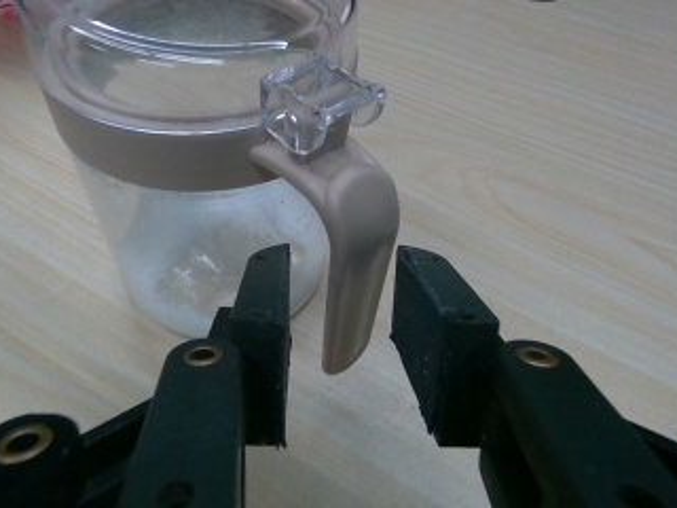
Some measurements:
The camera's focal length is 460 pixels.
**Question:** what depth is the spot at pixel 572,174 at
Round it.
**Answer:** about 25cm

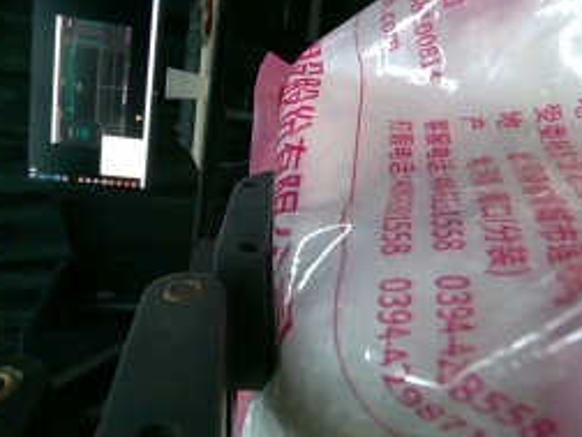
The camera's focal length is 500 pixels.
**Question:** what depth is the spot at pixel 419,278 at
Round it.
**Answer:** about 8cm

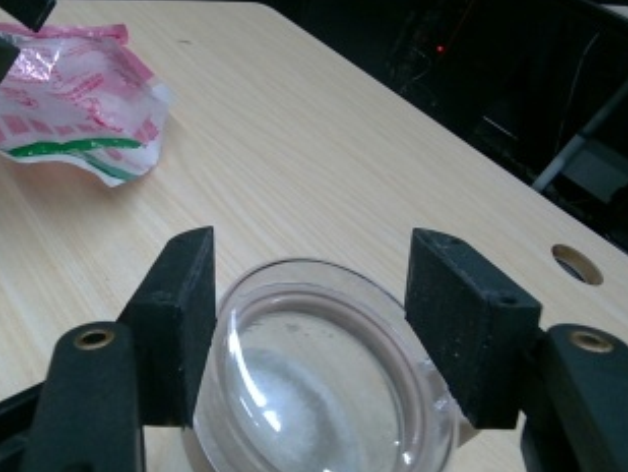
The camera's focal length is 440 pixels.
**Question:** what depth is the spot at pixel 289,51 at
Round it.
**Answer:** about 56cm

